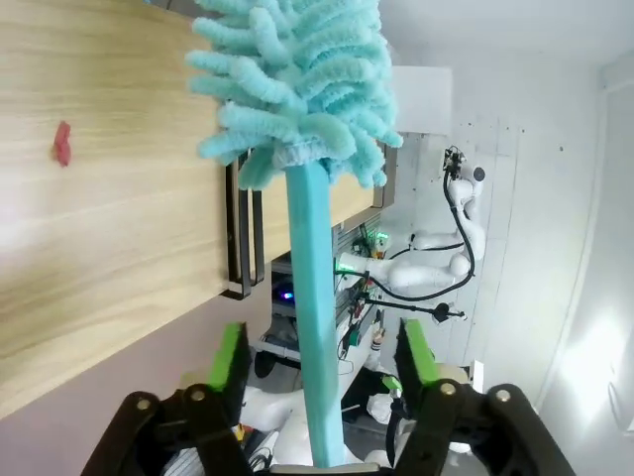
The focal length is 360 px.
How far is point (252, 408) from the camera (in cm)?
90.1
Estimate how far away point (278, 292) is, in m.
2.426
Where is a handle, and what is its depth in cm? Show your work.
Position in the image: (314, 327)
Edge pixels: (296, 316), (335, 314)
Apparent size = √((335 − 296)² + (316 − 314)²) = 39 px
Real size ≈ 1.4 cm
Distance = focal length × real size / apparent size = 360 × 1.4 / 39 = 12.9 cm
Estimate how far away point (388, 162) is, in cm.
250.1
